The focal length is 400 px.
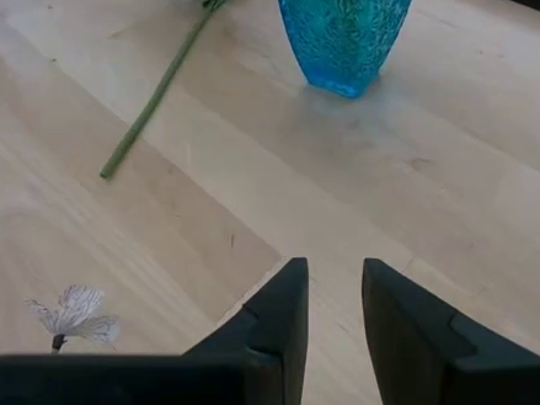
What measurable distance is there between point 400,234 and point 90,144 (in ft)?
0.677

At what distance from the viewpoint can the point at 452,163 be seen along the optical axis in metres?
0.232

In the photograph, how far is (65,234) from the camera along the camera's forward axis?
23.3cm

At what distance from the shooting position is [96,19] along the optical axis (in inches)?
14.06

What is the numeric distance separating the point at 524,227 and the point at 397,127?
0.096 metres

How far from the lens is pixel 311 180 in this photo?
0.774 feet

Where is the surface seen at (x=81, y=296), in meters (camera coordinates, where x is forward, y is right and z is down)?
(0.210, -0.096, 0.048)

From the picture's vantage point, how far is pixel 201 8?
1.156 ft

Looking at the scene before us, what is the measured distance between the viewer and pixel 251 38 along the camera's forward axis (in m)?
0.321

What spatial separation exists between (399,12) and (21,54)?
0.979 feet

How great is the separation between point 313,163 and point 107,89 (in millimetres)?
168

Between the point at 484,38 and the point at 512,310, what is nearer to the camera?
the point at 512,310

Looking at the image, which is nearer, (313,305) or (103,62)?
(313,305)

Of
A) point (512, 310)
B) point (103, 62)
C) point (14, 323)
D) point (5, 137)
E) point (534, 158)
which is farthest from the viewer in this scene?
point (103, 62)

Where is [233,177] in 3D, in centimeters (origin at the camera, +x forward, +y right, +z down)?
(24.3, -2.2, -1.5)

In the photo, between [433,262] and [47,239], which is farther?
[47,239]

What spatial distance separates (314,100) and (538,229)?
16.0 centimetres

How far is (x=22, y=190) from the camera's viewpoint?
0.835ft

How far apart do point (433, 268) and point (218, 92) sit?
0.617 feet

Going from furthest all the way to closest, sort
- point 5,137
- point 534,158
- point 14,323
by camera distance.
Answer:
point 5,137 → point 534,158 → point 14,323

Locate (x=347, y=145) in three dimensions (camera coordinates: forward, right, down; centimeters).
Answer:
(24.8, 4.9, -3.6)

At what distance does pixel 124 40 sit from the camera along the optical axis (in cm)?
33.5

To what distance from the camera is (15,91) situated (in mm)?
310
